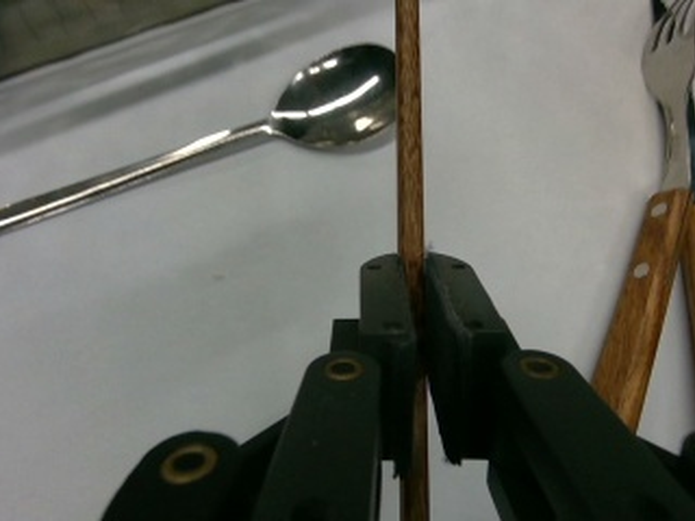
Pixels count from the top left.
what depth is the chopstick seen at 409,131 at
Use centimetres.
9.5cm

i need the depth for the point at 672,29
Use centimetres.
19.0cm

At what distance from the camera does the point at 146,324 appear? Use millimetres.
154mm

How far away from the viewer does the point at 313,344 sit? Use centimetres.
15.7cm

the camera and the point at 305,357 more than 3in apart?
yes

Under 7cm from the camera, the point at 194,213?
no

